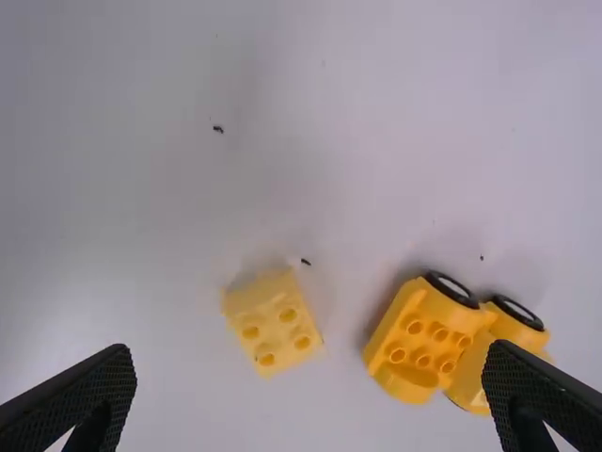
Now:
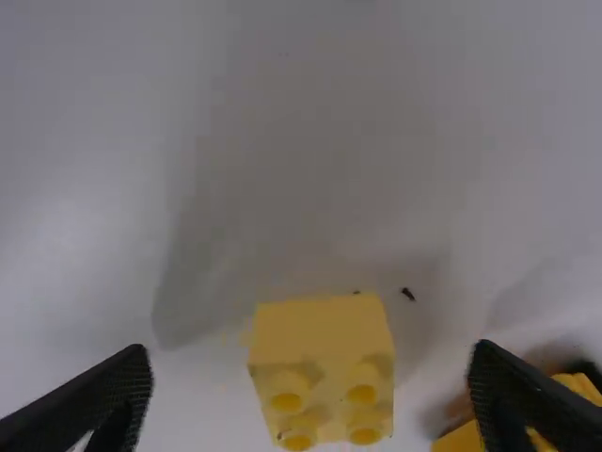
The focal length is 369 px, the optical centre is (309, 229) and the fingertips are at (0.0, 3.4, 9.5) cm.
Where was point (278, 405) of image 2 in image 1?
[248, 336]
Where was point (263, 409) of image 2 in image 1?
[241, 340]
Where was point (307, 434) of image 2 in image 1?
[270, 352]
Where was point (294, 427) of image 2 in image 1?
[262, 349]
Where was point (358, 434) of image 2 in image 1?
[299, 343]
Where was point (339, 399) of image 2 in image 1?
[279, 323]
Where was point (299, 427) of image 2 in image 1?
[264, 348]
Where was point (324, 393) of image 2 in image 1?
[271, 321]
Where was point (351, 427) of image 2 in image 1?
[292, 339]
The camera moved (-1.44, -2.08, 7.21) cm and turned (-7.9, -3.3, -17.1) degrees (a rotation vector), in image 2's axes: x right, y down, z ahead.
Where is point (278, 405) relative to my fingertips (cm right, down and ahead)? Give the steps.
Match in image 1: (248, 336)
Lens distortion: small
Without the rotation = (248, 336) rotated by (7.9, 3.3, 17.1) degrees = (250, 264)
Disparity in y = 264 - 405 = -141 px
Pixels from centre = 264 - 229 = 35 px
Depth = (focal length * move down - pixels from centre * move ahead) / disparity = (369 * (-2.08) - 35 * 7.21) / (-141) = (-767.52 - 252.35) / (-141) = -1019.87 / (-141) = 7.2 cm
Right of the camera = (x - centre x) * depth / focal length = (278 - 309) * 7.2 / 369 = -0.6 cm
Down from the camera = (y - centre y) * depth / focal length = (405 - 229) * 7.2 / 369 = 3.4 cm
Offset = (right, down, depth) - fingertips = (-0.6, 3.4, 7.2) - (0.0, 3.4, 9.5) = (-0.6, 0.0, -2.3) cm
Between the fingers? yes
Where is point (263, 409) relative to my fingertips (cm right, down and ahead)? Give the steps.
Match in image 1: (241, 340)
Lens distortion: small
Without the rotation = (241, 340) rotated by (7.9, 3.3, 17.1) degrees = (243, 266)
Disparity in y = 266 - 409 = -143 px
Pixels from centre = 266 - 229 = 37 px
Depth = (focal length * move down - pixels from centre * move ahead) / disparity = (369 * (-2.08) - 37 * 7.21) / (-143) = (-767.52 - 266.77) / (-143) = -1034.29 / (-143) = 7.2 cm
Right of the camera = (x - centre x) * depth / focal length = (263 - 309) * 7.2 / 369 = -0.9 cm
Down from the camera = (y - centre y) * depth / focal length = (409 - 229) * 7.2 / 369 = 3.5 cm
Offset = (right, down, depth) - fingertips = (-0.9, 3.5, 7.2) - (0.0, 3.4, 9.5) = (-0.9, 0.1, -2.3) cm
Between the fingers? yes
